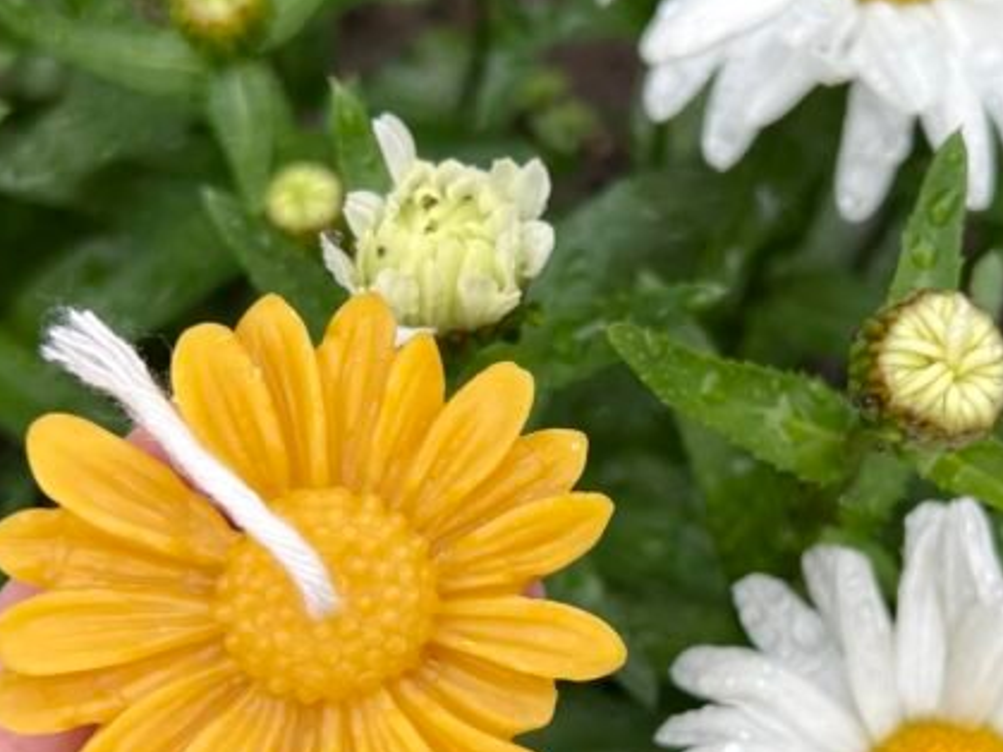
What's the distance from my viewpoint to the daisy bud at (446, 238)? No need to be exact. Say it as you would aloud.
Three hundred twenty-eight millimetres
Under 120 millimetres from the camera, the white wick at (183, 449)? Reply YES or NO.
NO
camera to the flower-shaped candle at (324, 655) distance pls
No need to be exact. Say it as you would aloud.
Three hundred twenty-one millimetres
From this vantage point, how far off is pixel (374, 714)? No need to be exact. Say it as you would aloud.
Three hundred twenty-five millimetres
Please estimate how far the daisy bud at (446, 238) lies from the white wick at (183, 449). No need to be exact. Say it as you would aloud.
Forty-one millimetres
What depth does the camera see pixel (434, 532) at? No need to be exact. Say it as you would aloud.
Three hundred twenty-nine millimetres
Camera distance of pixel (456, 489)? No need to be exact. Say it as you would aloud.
Three hundred twenty-six millimetres
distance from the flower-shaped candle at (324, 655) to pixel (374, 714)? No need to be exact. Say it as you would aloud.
Ten millimetres
